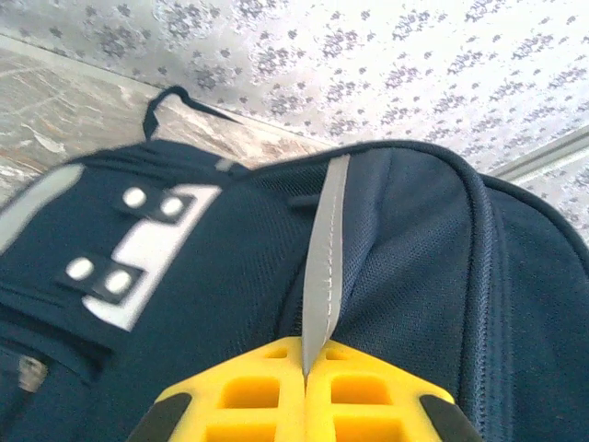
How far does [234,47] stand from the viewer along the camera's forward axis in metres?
0.440

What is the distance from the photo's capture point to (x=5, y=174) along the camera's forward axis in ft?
1.103

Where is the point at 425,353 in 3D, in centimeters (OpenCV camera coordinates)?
(3.7, 3.8, 10.4)

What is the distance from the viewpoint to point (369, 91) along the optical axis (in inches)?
21.13

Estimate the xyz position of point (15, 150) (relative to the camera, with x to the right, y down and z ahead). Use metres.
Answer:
(-0.277, -0.069, 0.348)

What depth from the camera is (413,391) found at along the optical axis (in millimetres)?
64

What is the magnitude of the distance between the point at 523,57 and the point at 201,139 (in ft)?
1.519

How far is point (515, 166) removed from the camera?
0.775 metres

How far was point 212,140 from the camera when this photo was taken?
488 mm

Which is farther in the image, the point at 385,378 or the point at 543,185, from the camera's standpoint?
the point at 543,185

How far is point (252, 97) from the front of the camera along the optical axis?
0.522m

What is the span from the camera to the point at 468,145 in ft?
2.295

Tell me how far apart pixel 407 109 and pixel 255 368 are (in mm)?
582

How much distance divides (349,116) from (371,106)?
1.50 inches

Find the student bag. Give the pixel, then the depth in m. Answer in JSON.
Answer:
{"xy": [413, 258], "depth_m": 0.120}

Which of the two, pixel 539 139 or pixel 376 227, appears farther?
pixel 539 139

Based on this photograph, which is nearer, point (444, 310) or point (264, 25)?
point (444, 310)

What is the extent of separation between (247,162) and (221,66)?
12.8 cm
